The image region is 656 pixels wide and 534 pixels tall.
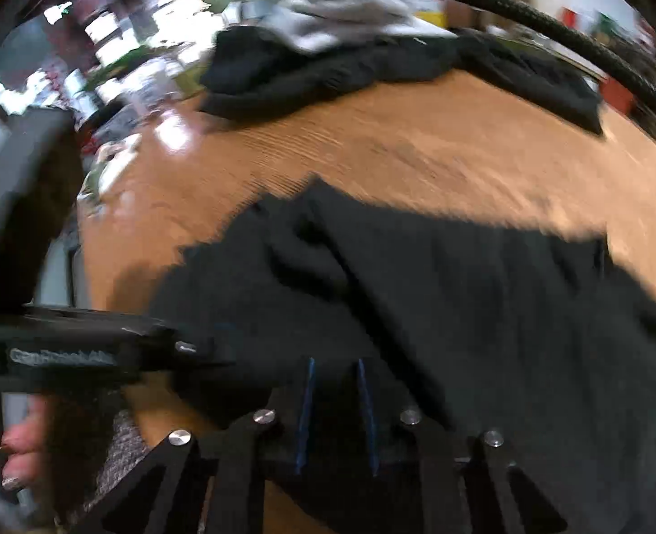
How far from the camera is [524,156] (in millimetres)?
189

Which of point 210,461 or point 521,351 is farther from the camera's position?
point 521,351

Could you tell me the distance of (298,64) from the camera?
0.254 metres

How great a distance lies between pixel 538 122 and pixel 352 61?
217mm

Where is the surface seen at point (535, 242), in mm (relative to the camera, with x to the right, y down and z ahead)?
(144, -20, 153)

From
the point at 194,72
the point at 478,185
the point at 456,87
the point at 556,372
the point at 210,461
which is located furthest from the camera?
the point at 194,72

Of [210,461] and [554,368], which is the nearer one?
[210,461]

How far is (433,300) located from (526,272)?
7.1cm

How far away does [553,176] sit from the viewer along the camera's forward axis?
0.172 m

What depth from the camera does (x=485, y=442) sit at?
0.063 metres

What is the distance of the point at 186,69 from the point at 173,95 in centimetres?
7.1

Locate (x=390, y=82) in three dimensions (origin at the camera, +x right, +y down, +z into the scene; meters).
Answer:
(0.076, -0.229, 0.282)

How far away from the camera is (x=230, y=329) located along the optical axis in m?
0.162

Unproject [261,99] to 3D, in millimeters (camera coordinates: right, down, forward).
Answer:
(-75, -192, 269)

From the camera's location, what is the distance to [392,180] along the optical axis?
0.205 m

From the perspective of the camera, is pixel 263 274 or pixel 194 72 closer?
pixel 263 274

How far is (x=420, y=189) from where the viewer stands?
0.195 meters

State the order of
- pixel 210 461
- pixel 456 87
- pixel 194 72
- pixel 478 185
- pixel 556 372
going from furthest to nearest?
pixel 194 72
pixel 456 87
pixel 478 185
pixel 556 372
pixel 210 461

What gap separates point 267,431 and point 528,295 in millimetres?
166

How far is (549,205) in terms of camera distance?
162mm

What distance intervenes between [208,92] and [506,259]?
1.189 ft

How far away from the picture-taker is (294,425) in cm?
7.3
